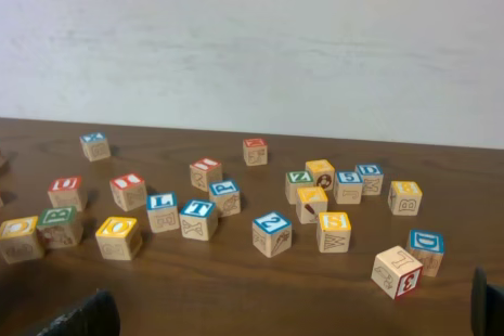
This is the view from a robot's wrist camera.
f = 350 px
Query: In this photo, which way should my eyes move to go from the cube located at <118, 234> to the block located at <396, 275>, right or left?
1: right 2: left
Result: 1
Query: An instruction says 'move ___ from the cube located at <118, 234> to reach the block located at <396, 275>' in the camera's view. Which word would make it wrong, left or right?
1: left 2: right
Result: 1
